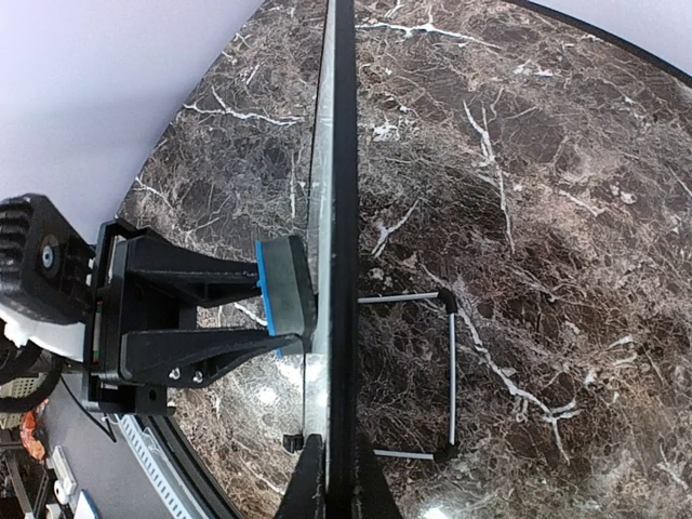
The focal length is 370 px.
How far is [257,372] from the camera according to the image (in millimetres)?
400

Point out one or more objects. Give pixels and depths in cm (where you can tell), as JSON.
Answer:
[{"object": "eraser", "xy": [287, 283], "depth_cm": 14.0}, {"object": "thin wire stand", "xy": [451, 368]}, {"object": "dark marble tabletop", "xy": [541, 216], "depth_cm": 29.9}, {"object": "whiteboard", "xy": [342, 162], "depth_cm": 8.0}]

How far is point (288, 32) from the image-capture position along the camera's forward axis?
0.507 m

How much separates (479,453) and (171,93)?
0.724 metres

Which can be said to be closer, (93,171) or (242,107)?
(242,107)

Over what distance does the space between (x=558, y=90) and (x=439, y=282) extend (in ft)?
0.786

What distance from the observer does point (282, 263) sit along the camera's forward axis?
142 millimetres

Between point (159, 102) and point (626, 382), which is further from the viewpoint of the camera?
point (159, 102)

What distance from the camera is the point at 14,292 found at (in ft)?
0.277

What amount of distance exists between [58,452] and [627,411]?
3.206 feet

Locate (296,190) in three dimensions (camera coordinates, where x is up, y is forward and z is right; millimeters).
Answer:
(81, 427, -46)

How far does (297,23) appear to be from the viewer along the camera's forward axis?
50.3 centimetres

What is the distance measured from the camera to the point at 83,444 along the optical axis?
1.791ft

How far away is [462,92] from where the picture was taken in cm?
35.8

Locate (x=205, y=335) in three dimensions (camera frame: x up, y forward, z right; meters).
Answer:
(-0.033, 0.152, -0.057)

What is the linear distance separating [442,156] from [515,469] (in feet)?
1.005

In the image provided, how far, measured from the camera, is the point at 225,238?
464mm

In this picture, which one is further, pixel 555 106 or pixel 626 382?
pixel 555 106
